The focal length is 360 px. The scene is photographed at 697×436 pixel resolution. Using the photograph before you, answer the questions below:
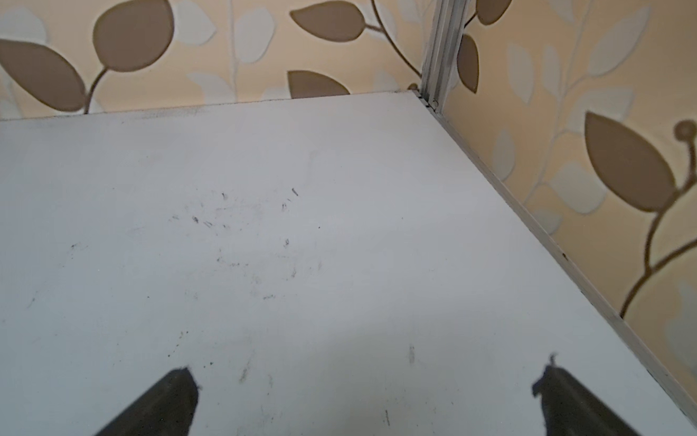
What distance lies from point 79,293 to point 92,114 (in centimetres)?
28.0

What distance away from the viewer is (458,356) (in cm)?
26.8

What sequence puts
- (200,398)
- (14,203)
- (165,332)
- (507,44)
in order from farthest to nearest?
(507,44) > (14,203) > (165,332) > (200,398)

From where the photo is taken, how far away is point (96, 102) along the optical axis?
0.488m

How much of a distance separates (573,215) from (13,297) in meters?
0.521

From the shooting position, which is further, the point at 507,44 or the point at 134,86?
the point at 134,86

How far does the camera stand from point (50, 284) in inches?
11.65

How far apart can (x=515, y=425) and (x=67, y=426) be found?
0.277 metres

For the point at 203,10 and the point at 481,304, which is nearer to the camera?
the point at 481,304

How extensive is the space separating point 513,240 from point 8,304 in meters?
0.425

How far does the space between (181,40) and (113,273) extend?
0.308 metres

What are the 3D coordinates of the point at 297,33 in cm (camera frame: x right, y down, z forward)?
(-7.2, -24.9, 49.6)

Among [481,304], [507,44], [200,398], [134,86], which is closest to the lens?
[200,398]

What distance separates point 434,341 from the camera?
27.6cm

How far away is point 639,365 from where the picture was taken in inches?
10.56

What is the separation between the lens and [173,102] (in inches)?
20.24

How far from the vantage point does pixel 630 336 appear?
0.342m

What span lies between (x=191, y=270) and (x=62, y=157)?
0.764 ft

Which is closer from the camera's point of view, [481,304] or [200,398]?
[200,398]

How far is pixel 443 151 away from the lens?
17.67 inches

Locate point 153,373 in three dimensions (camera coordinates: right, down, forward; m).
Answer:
(-0.129, 0.096, 0.253)

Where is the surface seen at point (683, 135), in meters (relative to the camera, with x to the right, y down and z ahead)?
(0.275, -0.064, 0.273)

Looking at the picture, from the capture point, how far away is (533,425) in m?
0.239
